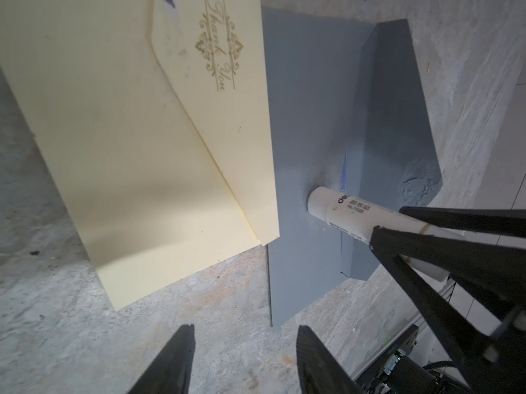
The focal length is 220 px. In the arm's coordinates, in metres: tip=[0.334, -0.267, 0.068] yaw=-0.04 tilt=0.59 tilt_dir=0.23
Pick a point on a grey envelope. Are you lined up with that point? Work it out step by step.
Grey envelope: at (311, 136)
Where the gripper would land: (196, 271)
Error right in the picture ≈ 0.091 m
Error up in the picture ≈ 0.076 m
Picture right, in the arm's axes = (cos(yaw), sin(yaw)) = (cos(-0.04), sin(-0.04)) = (0.999, -0.040)
Picture up, in the arm's axes = (-sin(yaw), cos(yaw)) = (0.040, 0.999)
Move = error right · picture right + error up · picture up = 0.091 · (0.999, -0.040) + 0.076 · (0.040, 0.999) = (0.094, 0.072) m
New position = tip + move = (0.334, -0.267) + (0.094, 0.072) = (0.428, -0.195) m
Distance to move = √(0.094² + 0.072²) = 0.118 m
Lined up (within 0.02 m)? 0.118 ≥ 0.02, so no
